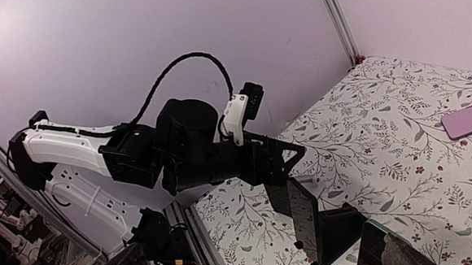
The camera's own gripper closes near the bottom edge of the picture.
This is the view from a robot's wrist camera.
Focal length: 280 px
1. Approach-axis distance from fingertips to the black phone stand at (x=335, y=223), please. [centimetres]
24.7 cm
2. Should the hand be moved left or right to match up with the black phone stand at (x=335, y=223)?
right
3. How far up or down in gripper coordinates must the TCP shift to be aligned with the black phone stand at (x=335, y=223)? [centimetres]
25.0 cm down
